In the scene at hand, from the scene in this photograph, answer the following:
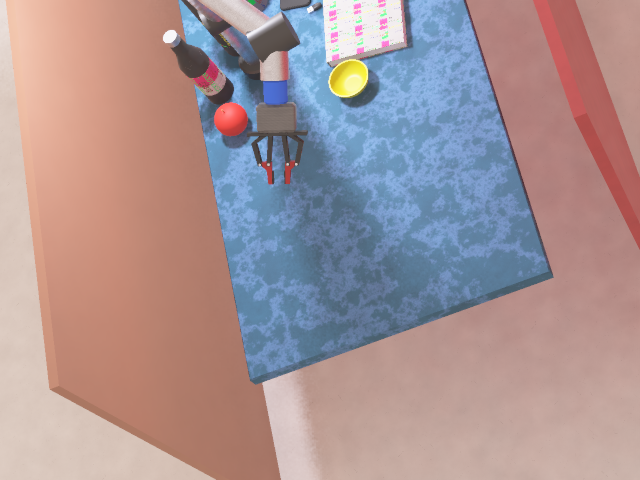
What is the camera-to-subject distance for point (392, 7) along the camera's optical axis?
112.07 inches

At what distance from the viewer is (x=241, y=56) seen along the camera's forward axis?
9.485 feet

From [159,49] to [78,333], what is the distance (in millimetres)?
1253

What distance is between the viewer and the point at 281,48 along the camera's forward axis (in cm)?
235.6

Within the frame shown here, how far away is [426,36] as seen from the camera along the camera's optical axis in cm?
281.3

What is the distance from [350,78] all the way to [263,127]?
49.2 cm

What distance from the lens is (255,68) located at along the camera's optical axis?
2905 mm

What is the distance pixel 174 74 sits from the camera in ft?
12.26

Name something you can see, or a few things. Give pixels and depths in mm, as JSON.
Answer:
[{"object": "bowl", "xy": [348, 78], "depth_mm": 2842}]

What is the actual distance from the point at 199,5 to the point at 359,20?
1.218 ft

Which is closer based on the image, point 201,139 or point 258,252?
point 258,252

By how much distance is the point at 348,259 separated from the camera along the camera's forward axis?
105.55 inches

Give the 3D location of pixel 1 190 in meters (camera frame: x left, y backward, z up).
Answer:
(0.933, -4.097, 0.145)

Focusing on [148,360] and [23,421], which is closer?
[148,360]

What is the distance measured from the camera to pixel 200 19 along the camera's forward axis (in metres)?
2.86

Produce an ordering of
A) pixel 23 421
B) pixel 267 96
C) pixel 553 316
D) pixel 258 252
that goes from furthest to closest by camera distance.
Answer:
1. pixel 23 421
2. pixel 553 316
3. pixel 258 252
4. pixel 267 96

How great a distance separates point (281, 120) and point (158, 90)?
1241mm

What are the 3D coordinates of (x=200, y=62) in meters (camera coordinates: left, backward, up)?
(0.241, -2.826, 0.359)
